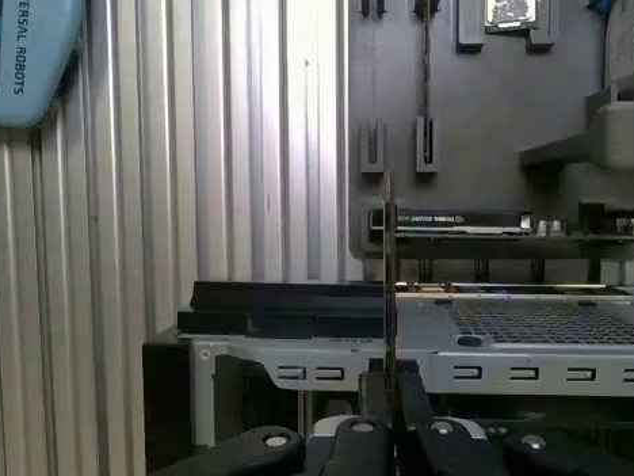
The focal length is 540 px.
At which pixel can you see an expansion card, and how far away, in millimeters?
(487, 224), 288 millimeters

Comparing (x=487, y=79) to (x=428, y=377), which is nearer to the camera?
(x=428, y=377)

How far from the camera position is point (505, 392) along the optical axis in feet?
0.668

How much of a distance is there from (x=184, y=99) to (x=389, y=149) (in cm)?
14.8

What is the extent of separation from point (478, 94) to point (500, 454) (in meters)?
0.295

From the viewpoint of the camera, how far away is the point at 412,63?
0.355 meters

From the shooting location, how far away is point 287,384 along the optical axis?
212 millimetres

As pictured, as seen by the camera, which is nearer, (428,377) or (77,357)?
(428,377)

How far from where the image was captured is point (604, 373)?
0.653 ft

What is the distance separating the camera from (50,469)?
0.413 m

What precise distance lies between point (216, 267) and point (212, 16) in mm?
175

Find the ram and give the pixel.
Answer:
(388, 280)

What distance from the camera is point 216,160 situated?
0.383 meters

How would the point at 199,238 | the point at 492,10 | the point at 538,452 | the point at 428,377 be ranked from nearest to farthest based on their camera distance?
the point at 538,452 → the point at 428,377 → the point at 492,10 → the point at 199,238

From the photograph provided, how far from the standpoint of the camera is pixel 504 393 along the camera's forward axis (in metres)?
0.217

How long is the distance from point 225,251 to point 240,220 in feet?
0.081

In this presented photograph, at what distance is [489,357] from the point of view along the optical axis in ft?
0.666

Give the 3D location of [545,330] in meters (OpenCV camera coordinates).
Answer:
(0.105, 0.042, 0.238)

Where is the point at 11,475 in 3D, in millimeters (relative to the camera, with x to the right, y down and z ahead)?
(-231, 180, 415)
